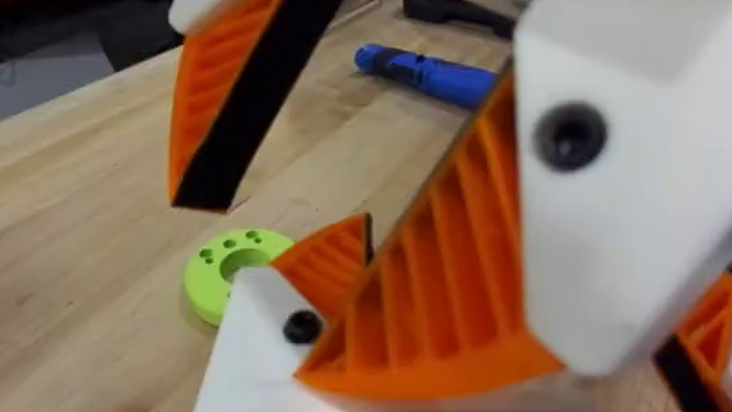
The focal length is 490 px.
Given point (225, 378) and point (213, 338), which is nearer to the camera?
point (225, 378)

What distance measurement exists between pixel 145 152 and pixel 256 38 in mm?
398

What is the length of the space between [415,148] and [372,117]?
7.9 centimetres

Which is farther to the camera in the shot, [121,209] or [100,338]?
[121,209]

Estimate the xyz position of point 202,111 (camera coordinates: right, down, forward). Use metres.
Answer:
(-0.058, -0.033, 0.174)

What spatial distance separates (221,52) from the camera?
0.172 m

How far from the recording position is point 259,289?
171mm

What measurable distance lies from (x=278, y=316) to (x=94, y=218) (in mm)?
344

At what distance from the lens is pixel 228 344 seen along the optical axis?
15.4 cm

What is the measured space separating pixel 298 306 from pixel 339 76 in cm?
53.6

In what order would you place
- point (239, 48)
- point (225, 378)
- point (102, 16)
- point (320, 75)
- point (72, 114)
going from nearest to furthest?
point (225, 378) < point (239, 48) < point (72, 114) < point (320, 75) < point (102, 16)

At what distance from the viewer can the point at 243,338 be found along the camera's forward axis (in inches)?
6.15

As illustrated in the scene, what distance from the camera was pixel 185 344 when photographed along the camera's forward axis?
1.112 ft

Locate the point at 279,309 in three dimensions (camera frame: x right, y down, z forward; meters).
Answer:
(-0.029, 0.035, 0.165)

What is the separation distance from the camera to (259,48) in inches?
6.57

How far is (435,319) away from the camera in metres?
0.108

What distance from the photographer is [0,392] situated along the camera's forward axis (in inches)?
12.12
